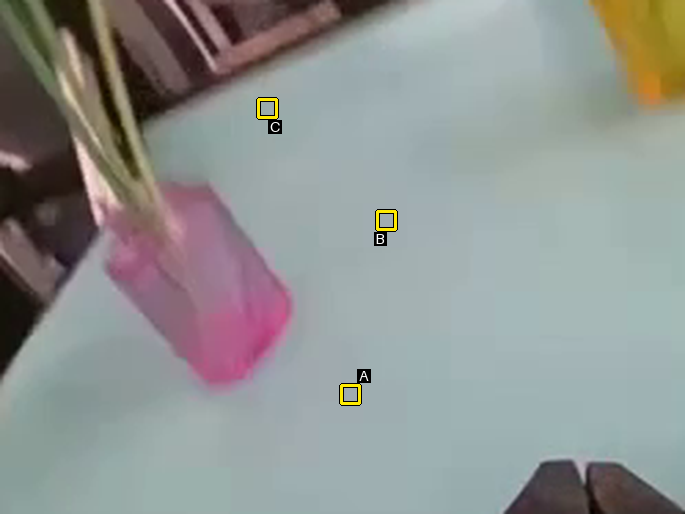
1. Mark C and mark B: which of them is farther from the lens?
Mark C
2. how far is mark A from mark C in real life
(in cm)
38.1 centimeters
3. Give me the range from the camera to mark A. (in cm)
35.3 centimeters
